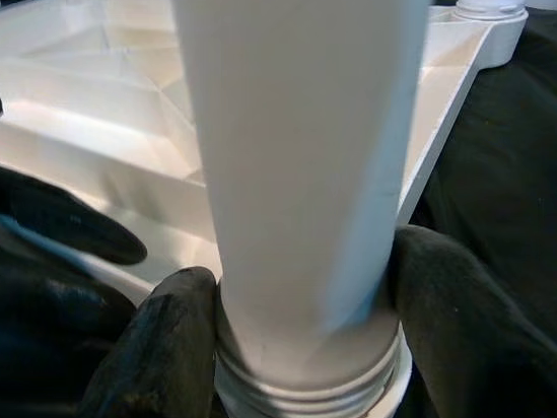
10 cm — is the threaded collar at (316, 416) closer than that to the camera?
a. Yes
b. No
a
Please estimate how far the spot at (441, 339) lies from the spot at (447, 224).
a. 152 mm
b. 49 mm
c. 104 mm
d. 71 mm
a
